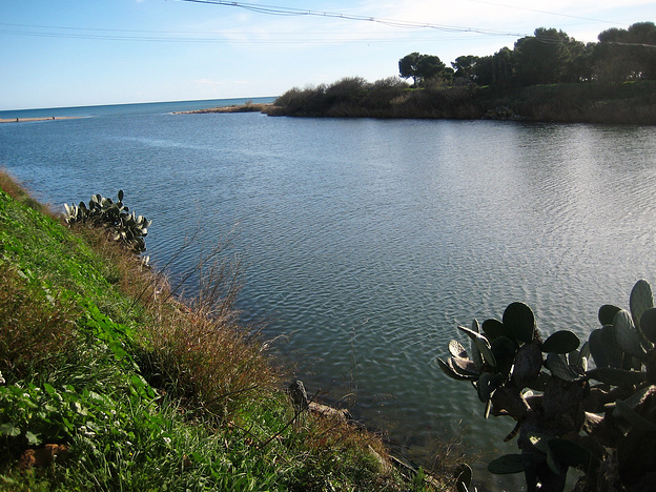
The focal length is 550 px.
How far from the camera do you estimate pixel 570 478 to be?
6.06 m

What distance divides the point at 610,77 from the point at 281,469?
54488 mm

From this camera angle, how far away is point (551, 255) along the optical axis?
14025 mm

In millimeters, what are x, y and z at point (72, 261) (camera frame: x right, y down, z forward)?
(-3922, 234, 8351)

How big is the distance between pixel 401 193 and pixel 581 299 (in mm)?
11891

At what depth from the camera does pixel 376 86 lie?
74813mm

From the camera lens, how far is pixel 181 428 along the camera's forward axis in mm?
4070

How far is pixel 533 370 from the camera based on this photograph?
12.3 ft

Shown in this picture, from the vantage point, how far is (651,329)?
10.2 ft

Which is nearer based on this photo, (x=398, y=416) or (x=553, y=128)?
(x=398, y=416)

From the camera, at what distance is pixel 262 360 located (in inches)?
261

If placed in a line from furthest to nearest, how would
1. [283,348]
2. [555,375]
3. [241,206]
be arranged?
[241,206], [283,348], [555,375]

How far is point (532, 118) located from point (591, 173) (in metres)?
29.2

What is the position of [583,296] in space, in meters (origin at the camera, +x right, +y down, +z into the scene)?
(5.34, 1.06, 11.44)

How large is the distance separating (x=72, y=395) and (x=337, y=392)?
5.02 metres

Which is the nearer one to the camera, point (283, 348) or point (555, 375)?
point (555, 375)

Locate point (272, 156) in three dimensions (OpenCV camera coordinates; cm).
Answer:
(-366, -595, 3619)

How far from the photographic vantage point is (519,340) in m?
3.88

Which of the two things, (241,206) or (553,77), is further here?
(553,77)

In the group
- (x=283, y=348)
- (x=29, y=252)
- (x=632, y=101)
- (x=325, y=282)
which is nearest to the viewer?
(x=29, y=252)

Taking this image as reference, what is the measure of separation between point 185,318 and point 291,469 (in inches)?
110

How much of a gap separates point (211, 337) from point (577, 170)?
76.7 feet

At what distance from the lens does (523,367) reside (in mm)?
3772
